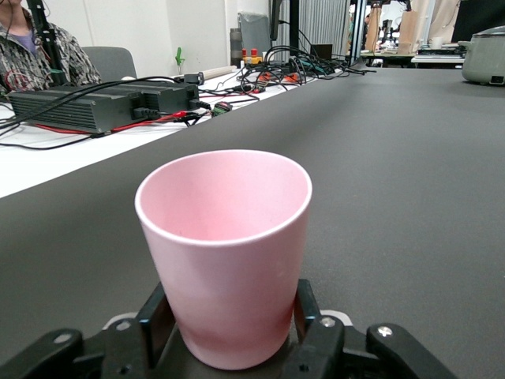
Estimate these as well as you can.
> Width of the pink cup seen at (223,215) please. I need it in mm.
59
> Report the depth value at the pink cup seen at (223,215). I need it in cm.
15.9
